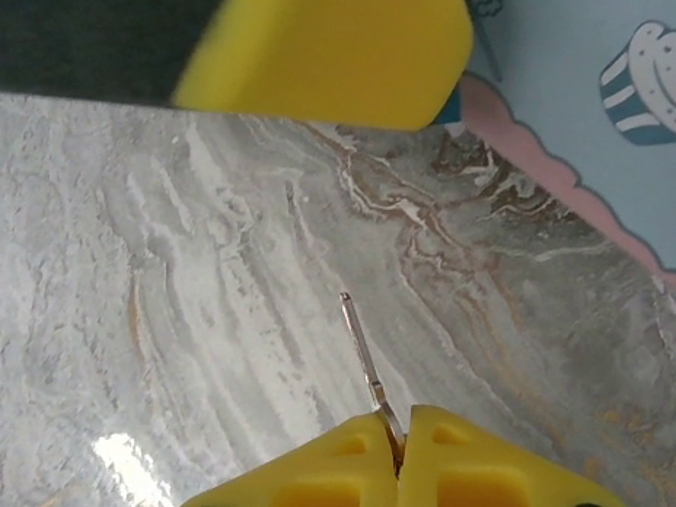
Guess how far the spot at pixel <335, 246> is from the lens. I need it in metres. Depth: 0.163m.
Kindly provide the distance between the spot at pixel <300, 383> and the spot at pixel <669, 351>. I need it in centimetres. That's roughly 9.2cm.
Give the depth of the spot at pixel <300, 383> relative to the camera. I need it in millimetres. Looks like 153mm.
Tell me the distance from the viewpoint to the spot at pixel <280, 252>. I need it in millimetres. Somewhere near 167mm.
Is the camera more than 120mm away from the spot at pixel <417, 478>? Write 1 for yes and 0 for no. 0
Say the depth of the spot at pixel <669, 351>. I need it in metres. The depth is 0.130m.
